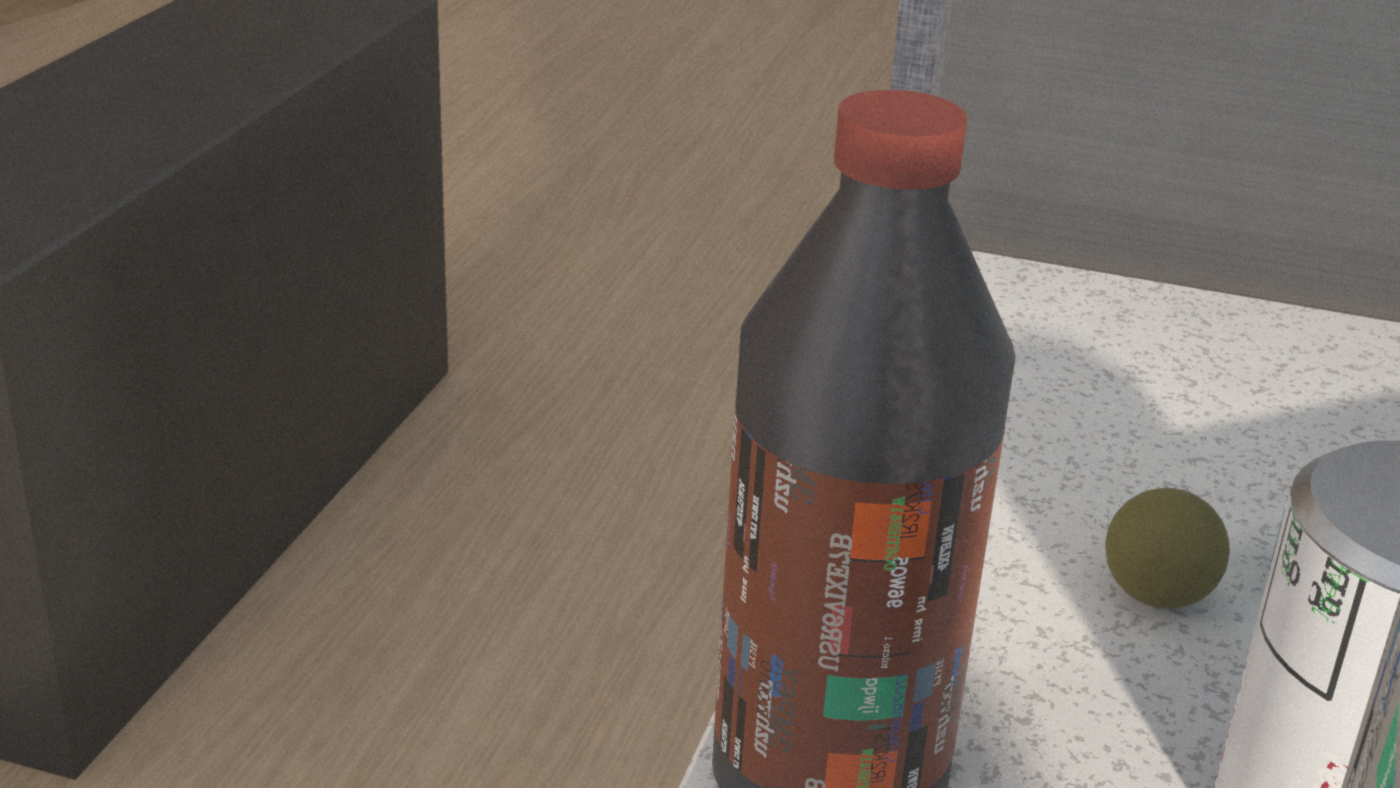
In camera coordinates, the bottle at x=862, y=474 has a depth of 41 cm.
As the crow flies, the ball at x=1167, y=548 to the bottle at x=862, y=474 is 18 cm.
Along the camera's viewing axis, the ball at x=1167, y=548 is 56 cm out.
